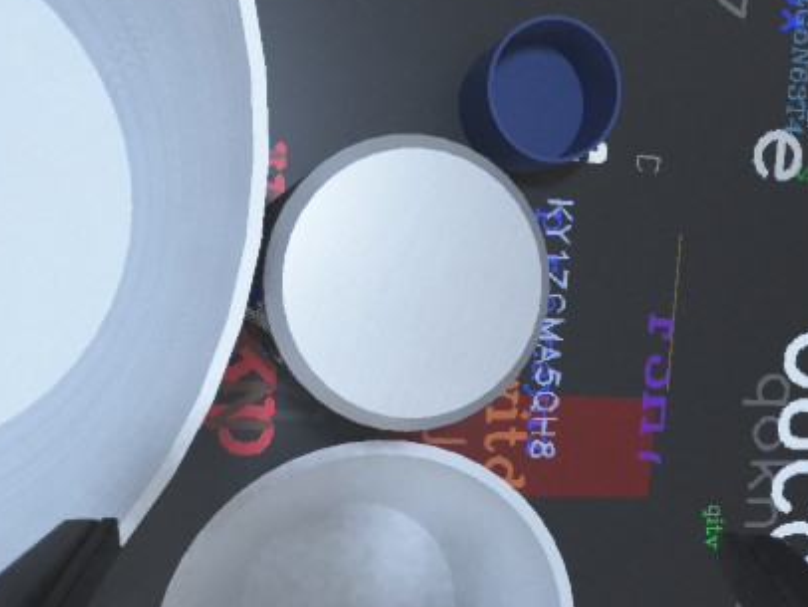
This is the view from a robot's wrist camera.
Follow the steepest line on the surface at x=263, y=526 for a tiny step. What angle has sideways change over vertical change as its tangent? 36 deg
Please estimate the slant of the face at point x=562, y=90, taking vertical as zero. 90 deg
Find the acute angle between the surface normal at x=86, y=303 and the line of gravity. 0 deg
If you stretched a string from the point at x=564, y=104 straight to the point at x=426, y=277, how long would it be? 5.8 inches
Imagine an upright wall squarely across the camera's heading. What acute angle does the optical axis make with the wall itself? 15 deg
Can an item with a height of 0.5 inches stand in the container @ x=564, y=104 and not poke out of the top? yes
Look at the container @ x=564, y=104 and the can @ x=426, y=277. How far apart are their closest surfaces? 1.4 inches
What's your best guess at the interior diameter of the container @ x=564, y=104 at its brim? 1.8 inches
